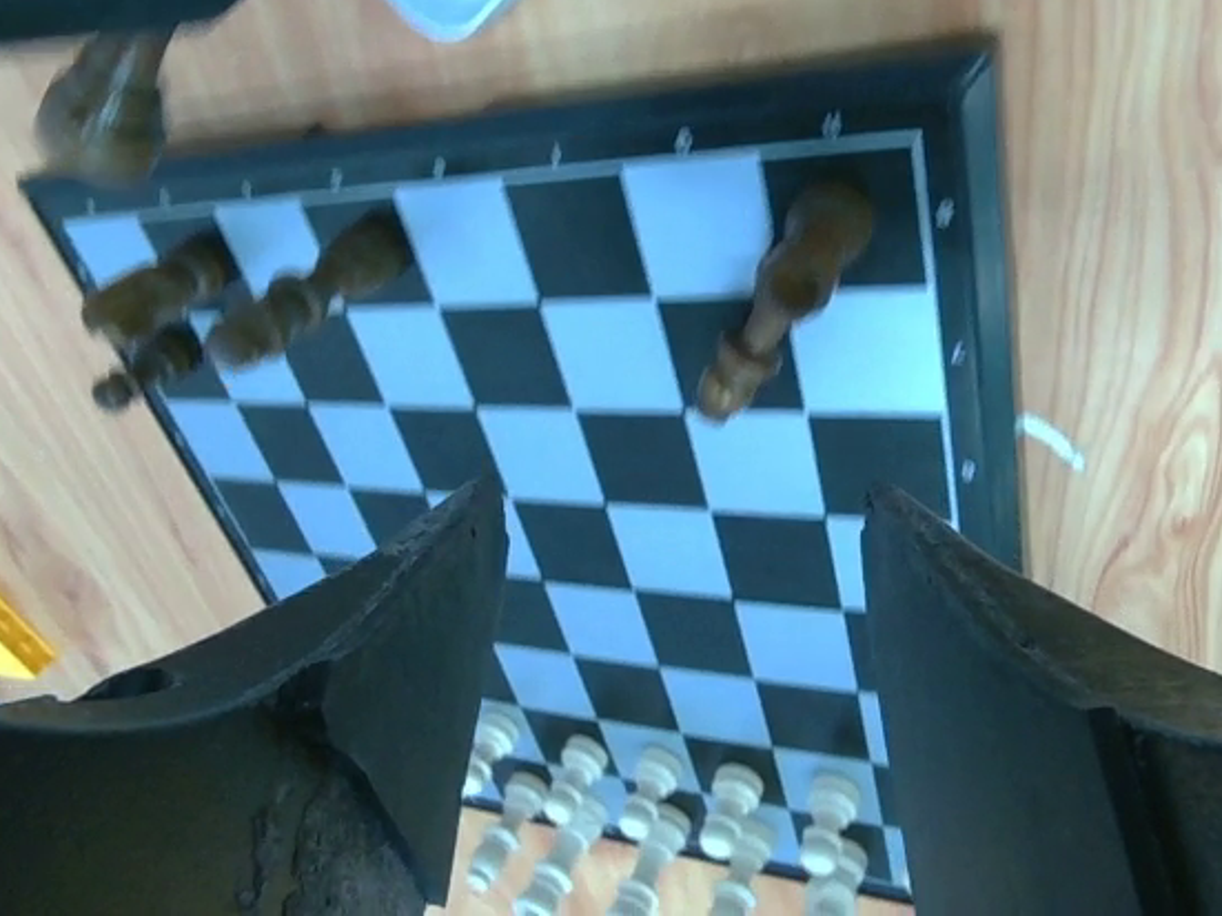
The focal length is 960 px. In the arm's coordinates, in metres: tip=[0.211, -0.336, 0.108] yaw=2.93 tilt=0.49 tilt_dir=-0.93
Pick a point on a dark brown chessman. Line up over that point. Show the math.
Dark brown chessman: at (823, 240)
Where the gripper would land: (799, 327)
Gap right in the image ≈ 0.004 m
Gap up in the image ≈ 0.021 m
Image right, in the arm's axes = (cos(yaw), sin(yaw)) = (cos(2.93), sin(2.93)) = (-0.978, 0.210)
Image up, in the arm's axes = (-sin(yaw), cos(yaw)) = (-0.210, -0.978)
Move = gap right · image right + gap up · image up = 0.004 · (-0.978, 0.210) + 0.021 · (-0.210, -0.978) = (-0.008, -0.020) m
Goal = tip + move = (0.211, -0.336) + (-0.008, -0.020) = (0.203, -0.356) m
Distance to move = √((-0.008)² + (-0.020)²) = 0.022 m
Lined up before moving (within 0.02 m)? 0.022 ≥ 0.02, so no
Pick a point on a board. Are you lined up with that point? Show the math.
Board: at (588, 211)
Where the gripper would land: (799, 327)
Gap right in the image ≈ -0.054 m
Gap up in the image ≈ 0.012 m
Image right, in the arm's axes = (cos(yaw), sin(yaw)) = (cos(2.93), sin(2.93)) = (-0.978, 0.210)
Image up, in the arm's axes = (-sin(yaw), cos(yaw)) = (-0.210, -0.978)
Move = gap right · image right + gap up · image up = -0.054 · (-0.978, 0.210) + 0.012 · (-0.210, -0.978) = (0.050, -0.023) m
Goal = tip + move = (0.211, -0.336) + (0.050, -0.023) = (0.261, -0.359) m
Distance to move = √(0.050² + (-0.023)²) = 0.055 m
Lined up (within 0.02 m)? 0.055 ≥ 0.02, so no
